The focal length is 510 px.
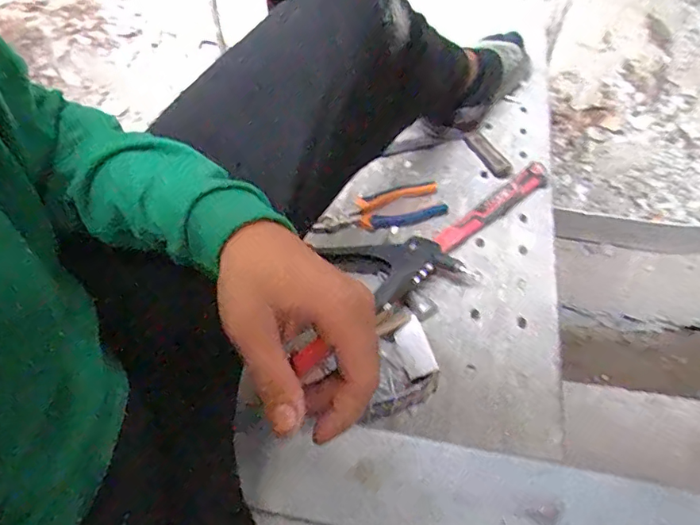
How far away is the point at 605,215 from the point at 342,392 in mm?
2521

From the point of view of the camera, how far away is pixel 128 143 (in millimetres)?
366

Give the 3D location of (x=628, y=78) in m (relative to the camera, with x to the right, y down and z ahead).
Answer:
(1.318, -0.868, 2.399)

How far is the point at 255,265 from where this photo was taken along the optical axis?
0.907ft

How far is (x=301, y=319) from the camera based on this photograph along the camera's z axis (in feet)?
0.879

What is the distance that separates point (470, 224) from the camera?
71.8 cm

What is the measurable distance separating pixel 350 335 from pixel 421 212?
0.515 metres

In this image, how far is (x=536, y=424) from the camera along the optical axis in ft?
1.897

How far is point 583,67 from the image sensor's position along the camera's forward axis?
96.07 inches

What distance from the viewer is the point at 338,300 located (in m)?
0.269

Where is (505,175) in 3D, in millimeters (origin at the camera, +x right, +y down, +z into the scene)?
(239, -134, 782)

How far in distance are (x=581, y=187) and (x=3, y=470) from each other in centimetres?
266.0

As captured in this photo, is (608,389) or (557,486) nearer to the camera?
(557,486)

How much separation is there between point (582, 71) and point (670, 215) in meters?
0.820

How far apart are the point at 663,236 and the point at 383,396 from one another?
8.163ft

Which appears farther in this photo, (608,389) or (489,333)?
(608,389)

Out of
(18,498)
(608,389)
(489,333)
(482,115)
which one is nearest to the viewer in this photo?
(18,498)

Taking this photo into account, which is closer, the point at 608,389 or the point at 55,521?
the point at 55,521

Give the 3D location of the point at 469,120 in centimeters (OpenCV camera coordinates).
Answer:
(19.5, -23.2, 82.8)

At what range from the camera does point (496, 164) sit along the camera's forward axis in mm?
797

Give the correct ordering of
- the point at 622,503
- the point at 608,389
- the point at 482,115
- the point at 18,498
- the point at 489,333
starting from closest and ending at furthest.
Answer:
the point at 18,498 < the point at 622,503 < the point at 489,333 < the point at 482,115 < the point at 608,389

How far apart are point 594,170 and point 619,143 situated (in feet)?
0.609

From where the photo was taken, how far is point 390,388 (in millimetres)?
545
